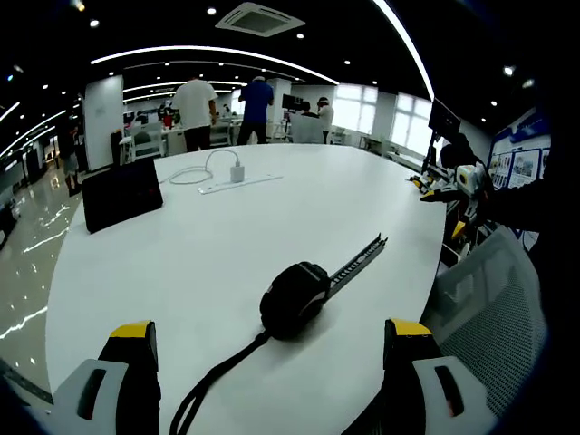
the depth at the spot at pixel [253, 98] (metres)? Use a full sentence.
The depth of the spot at pixel [253, 98] is 2.300 m.

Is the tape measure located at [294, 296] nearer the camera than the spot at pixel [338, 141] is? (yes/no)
yes

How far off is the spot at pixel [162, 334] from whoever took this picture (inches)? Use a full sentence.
Along the camera's viewing axis, the spot at pixel [162, 334] is 7.3 in out.

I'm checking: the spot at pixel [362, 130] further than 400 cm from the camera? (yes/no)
yes

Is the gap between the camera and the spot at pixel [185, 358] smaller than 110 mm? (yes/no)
no

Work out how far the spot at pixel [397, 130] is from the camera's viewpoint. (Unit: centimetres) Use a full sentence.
The distance between the lens and the spot at pixel [397, 130] is 430.8 cm.

